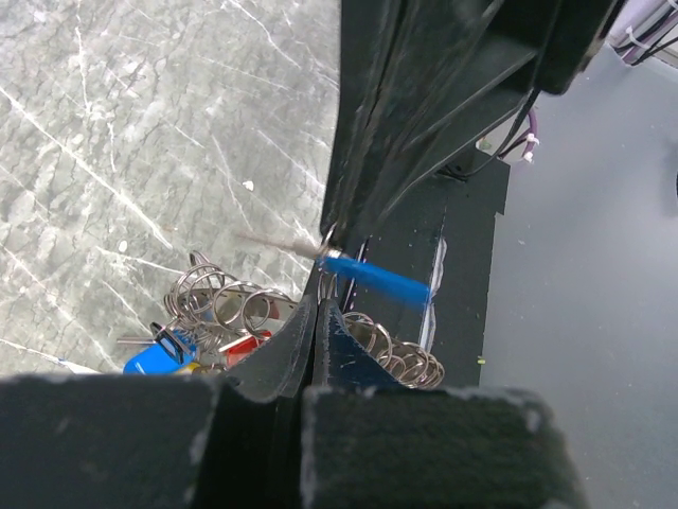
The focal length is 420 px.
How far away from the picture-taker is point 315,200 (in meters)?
0.355

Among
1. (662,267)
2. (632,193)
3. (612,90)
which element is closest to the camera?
(662,267)

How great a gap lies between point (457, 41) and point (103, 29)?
39.7 centimetres

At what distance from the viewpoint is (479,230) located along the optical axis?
0.386m

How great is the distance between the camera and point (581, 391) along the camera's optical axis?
348mm

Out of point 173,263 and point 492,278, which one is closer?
point 173,263

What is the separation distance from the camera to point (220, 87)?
37.5cm

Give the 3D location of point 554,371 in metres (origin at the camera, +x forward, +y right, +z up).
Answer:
(0.349, 0.184, -0.097)

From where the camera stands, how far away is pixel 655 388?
371 millimetres

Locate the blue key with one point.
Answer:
(376, 282)

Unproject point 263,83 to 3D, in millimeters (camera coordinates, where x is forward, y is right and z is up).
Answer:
(390, -70, 164)

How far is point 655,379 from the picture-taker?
1.233ft

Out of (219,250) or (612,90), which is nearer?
(219,250)

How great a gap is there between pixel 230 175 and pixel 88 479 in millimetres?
331

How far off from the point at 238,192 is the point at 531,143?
1.058ft

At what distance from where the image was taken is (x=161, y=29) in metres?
0.383

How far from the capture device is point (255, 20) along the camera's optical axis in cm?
42.0

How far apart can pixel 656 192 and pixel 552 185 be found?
0.156 m
